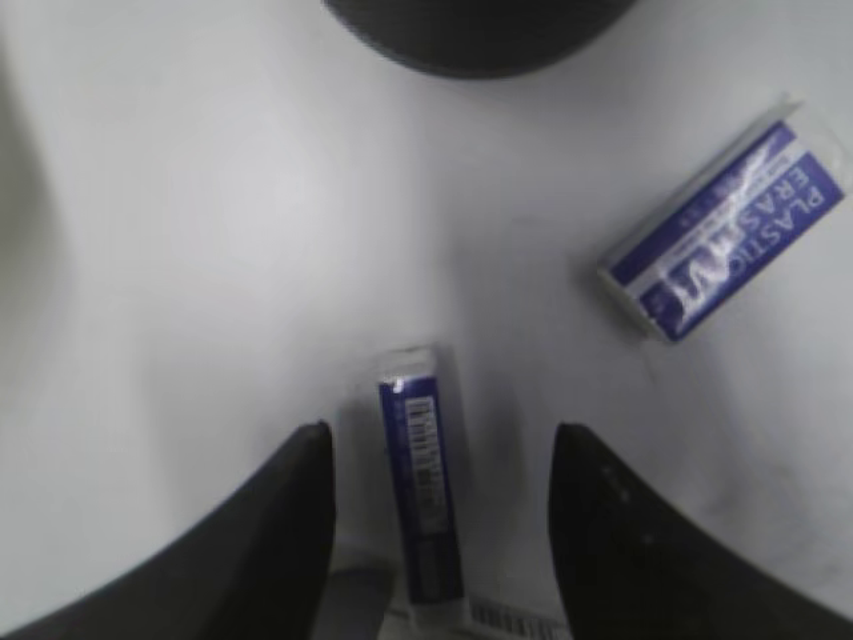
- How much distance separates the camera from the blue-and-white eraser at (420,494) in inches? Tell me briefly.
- I'd say 4.9 inches.
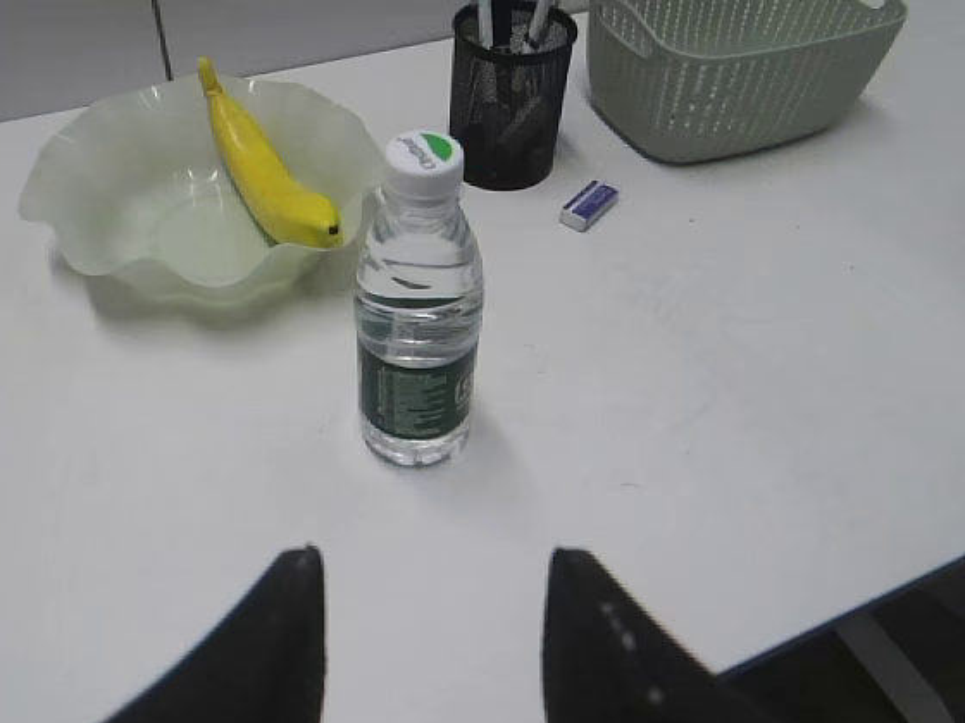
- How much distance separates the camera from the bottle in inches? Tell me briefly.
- I'd say 14.0 inches.
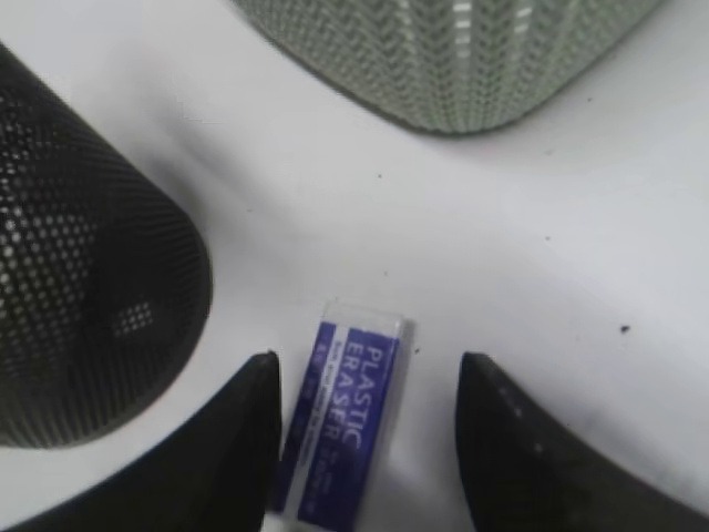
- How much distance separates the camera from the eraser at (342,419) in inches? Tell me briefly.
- I'd say 4.6 inches.
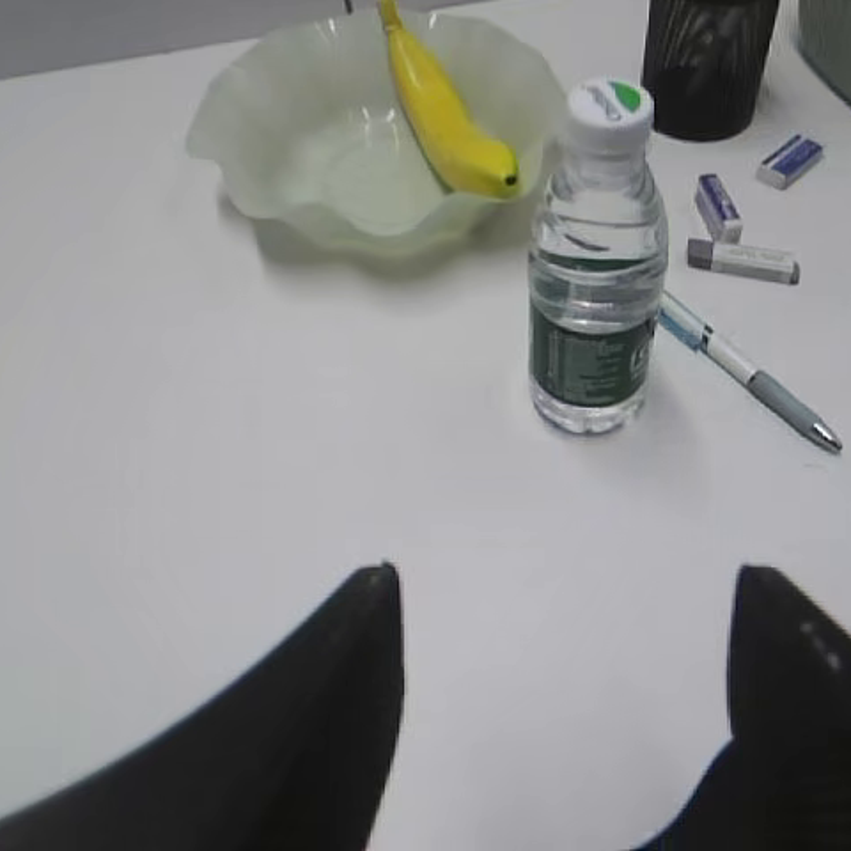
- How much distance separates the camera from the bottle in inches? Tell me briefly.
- I'd say 13.5 inches.
